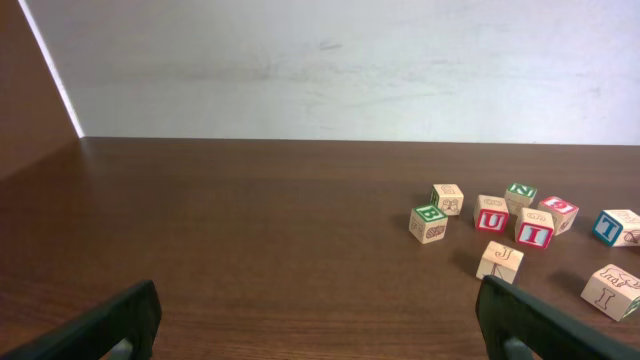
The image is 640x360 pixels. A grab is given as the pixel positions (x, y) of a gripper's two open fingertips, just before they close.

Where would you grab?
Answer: [[409, 215], [449, 245]]

